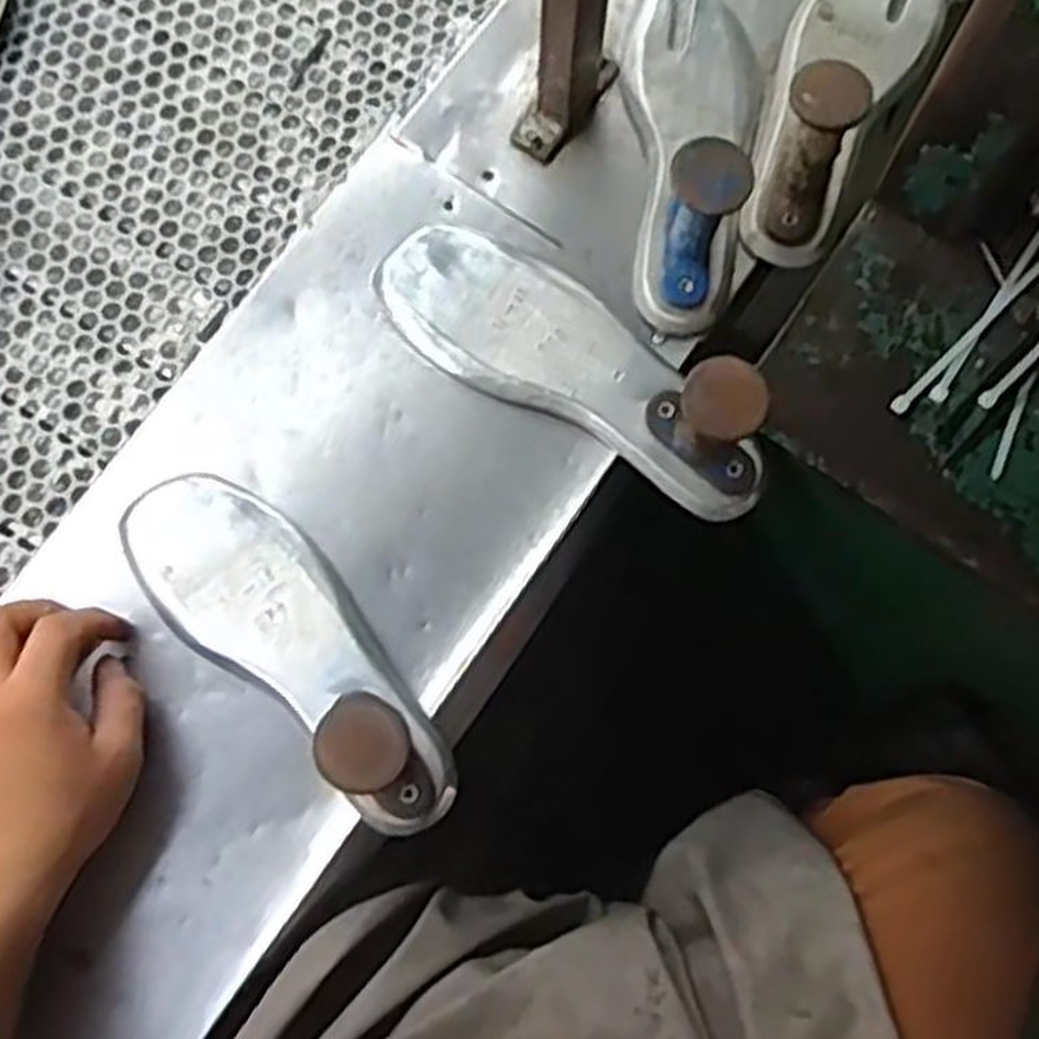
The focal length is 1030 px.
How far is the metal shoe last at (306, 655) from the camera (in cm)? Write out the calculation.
Opposite edges: (143, 492), (453, 802)
Physical size ≈ 23.4 cm
Size in the image = sqrt((453 - 143)^2 + (802 - 492)^2) = 438 px
Distance = focal length * physical size / size in the image = 1030 * 23.4 / 438 = 55.0 cm
